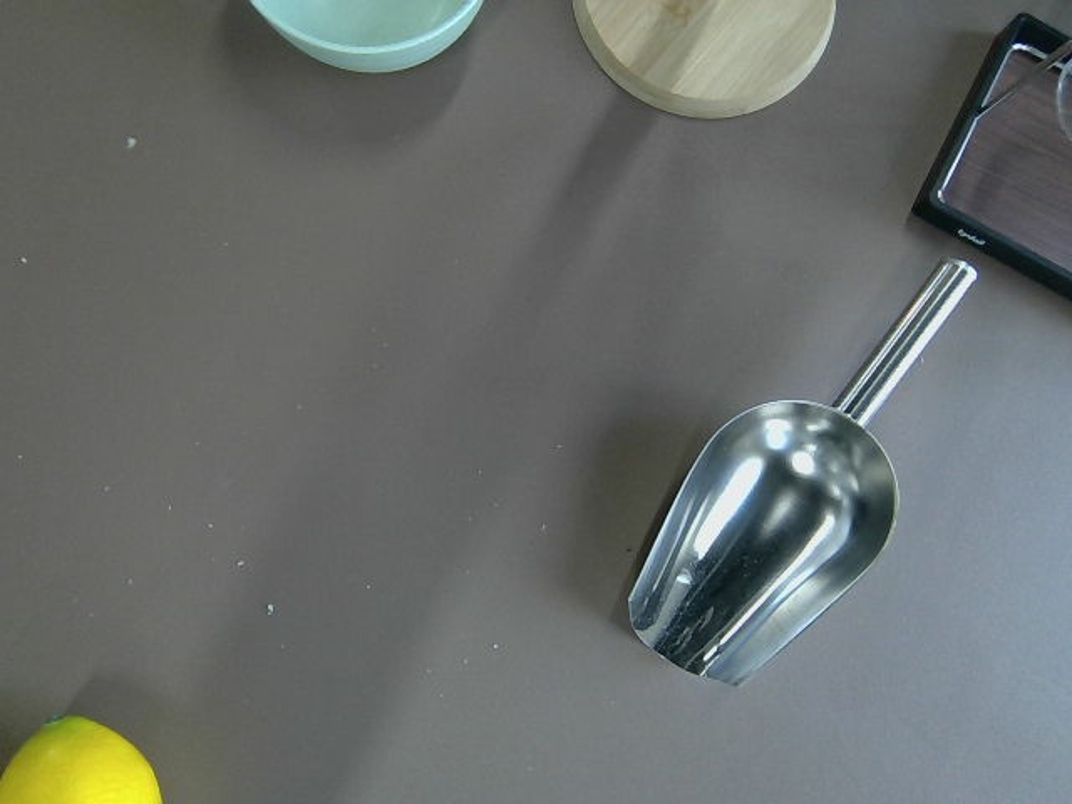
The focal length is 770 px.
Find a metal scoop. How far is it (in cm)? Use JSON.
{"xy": [783, 511], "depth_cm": 38.9}
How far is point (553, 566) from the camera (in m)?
0.40
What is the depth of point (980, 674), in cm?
40.1
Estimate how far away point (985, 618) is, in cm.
40.5
